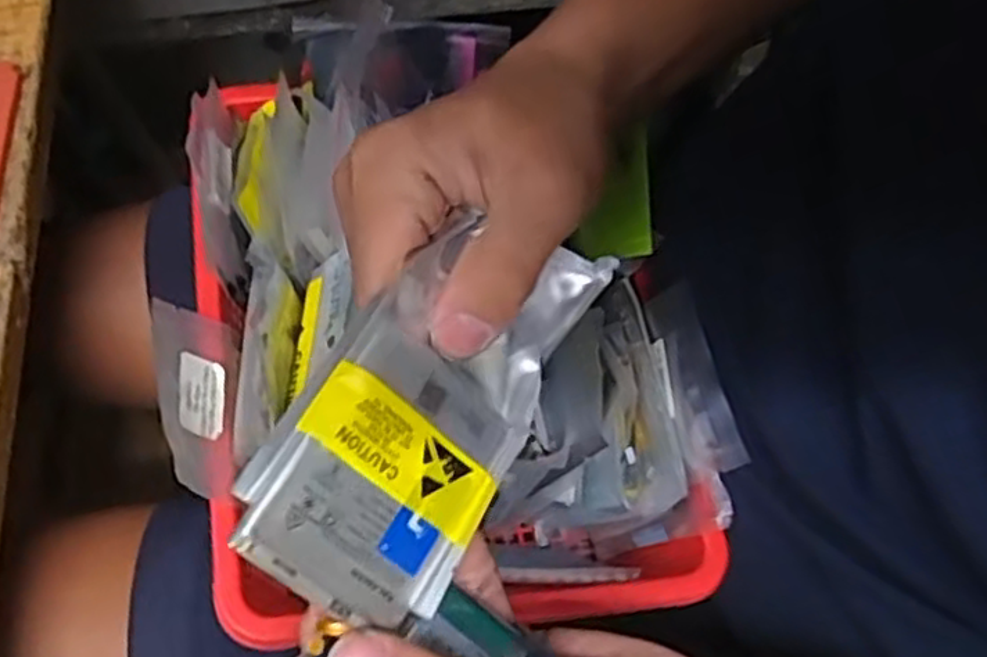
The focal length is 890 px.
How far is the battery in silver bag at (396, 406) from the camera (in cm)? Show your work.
Endpoints: (482, 219), (286, 589)
Real size ≈ 12.7 cm
Size in pixels = √((482 − 286)² + (589 − 219)²) = 419 px
Depth = focal length × real size ÷ size in pixels = 890 × 12.7 ÷ 419 = 27.0 cm
